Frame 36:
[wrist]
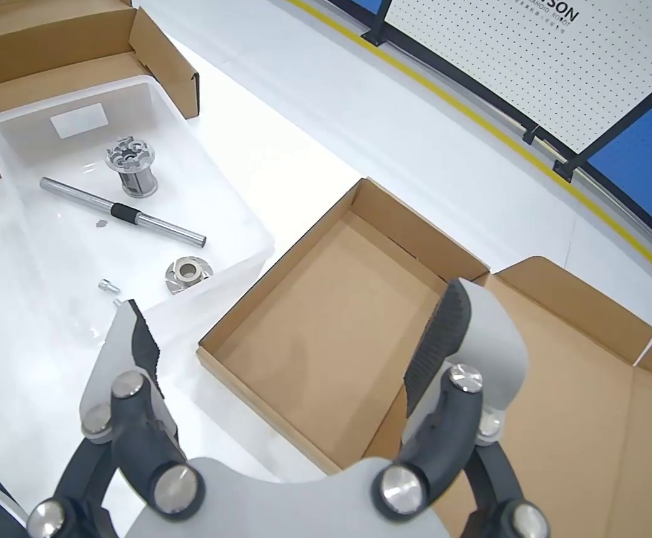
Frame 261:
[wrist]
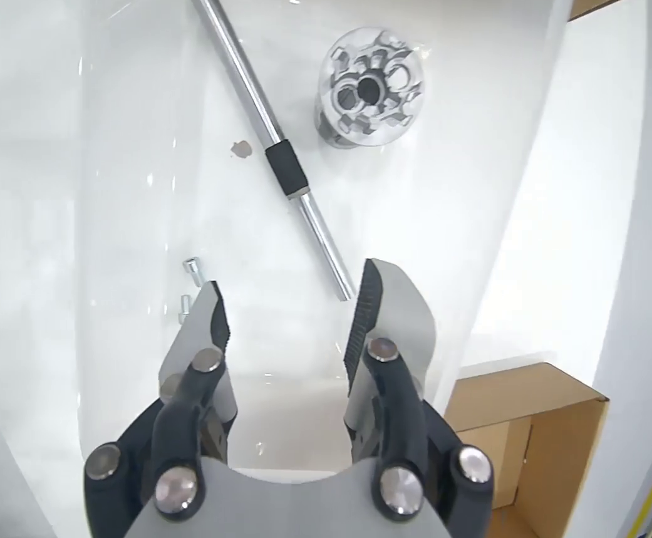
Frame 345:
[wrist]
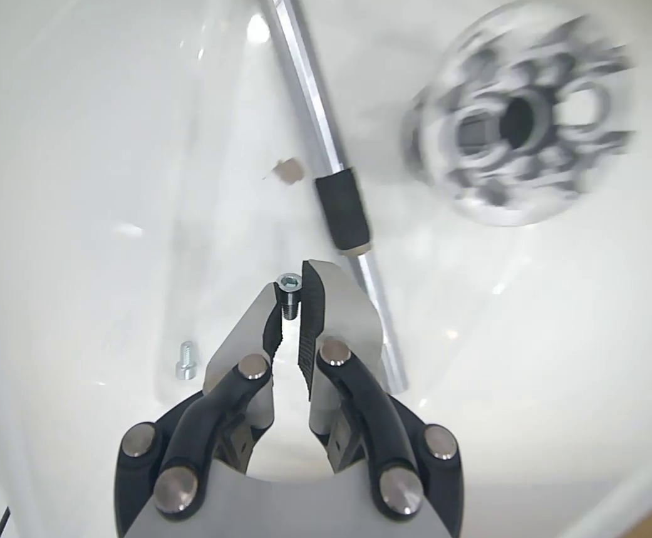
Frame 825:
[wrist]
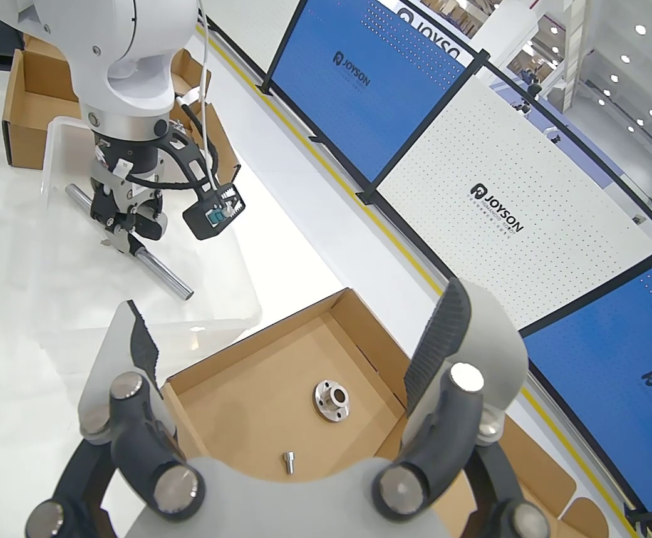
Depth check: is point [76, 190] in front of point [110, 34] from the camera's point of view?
no

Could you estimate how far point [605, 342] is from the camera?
Maybe 136.5 cm.

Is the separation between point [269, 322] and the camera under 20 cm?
no

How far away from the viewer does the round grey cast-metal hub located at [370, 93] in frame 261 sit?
About 15.4 cm.

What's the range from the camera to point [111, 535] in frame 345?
Around 27.8 cm.

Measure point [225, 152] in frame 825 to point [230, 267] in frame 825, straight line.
Approximately 27.8 cm.

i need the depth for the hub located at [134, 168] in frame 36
The camera is 34.1 cm from the hub located at [134, 168] in frame 36.

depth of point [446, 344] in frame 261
That's 28.8 cm.

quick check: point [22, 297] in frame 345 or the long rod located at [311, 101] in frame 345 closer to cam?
The long rod located at [311, 101] in frame 345 is nearer the lens.

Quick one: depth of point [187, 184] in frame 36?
The depth is 39.8 cm.

